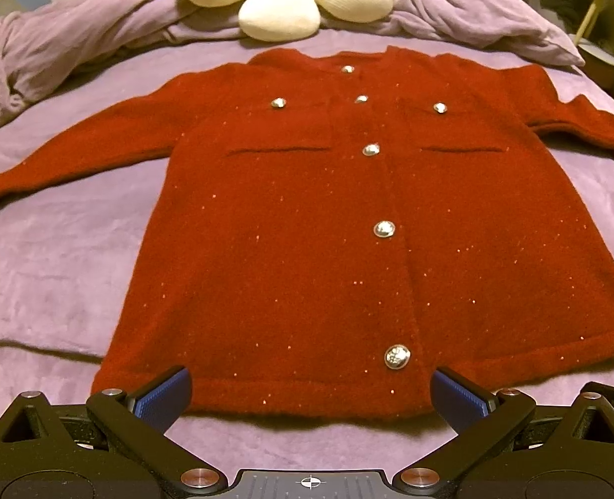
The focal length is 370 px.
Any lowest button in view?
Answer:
Yep.
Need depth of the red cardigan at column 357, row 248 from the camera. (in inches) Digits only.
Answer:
11.6
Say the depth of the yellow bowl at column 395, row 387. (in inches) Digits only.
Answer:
No yellow bowl visible.
